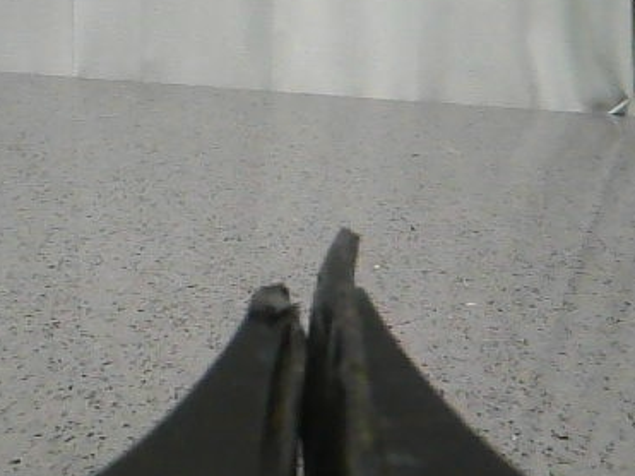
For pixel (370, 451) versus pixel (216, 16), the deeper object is pixel (216, 16).
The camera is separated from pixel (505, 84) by 79.0 cm.
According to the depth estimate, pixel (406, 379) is 9.6 cm from the camera.
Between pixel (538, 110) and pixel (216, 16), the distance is 31.8 cm.
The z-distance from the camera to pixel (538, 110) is 79.7 cm.
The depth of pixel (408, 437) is 8.2 cm.
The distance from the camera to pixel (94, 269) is 40.2 cm.
